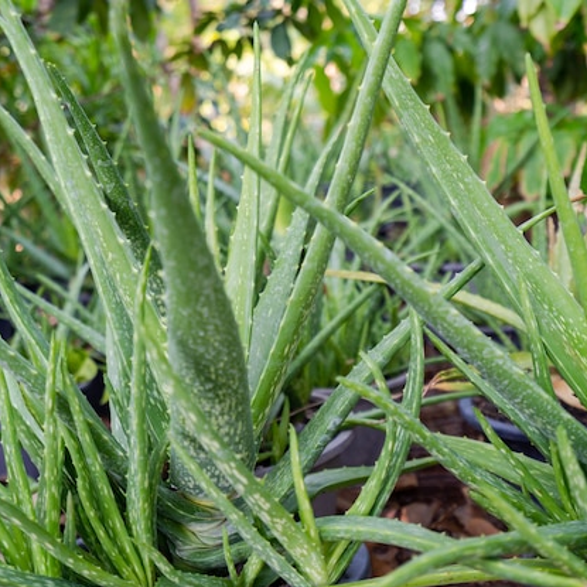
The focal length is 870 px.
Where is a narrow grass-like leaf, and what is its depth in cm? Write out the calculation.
Location: (140, 446)
Edges: (149, 251), (149, 582)
Size in pixels = 582 - 251 = 331 px
Actual size ≈ 26.8 cm
Depth = focal length * actual size / size in pixels = 870 * 26.8 / 331 = 70.4 cm
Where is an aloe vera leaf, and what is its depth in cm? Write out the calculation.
Location: (62, 193)
Edges: (7, 6), (113, 456)
Size in pixels = sqrt((113 - 7)^2 + (456 - 6)^2) = 462 px
Actual size ≈ 38.3 cm
Depth = focal length * actual size / size in pixels = 870 * 38.3 / 462 = 72.1 cm
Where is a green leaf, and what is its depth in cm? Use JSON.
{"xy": [577, 246], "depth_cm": 75.1}
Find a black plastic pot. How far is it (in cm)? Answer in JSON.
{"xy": [511, 430], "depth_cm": 113.1}
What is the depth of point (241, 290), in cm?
84.8
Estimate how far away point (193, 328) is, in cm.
60.5
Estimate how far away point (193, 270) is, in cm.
56.8
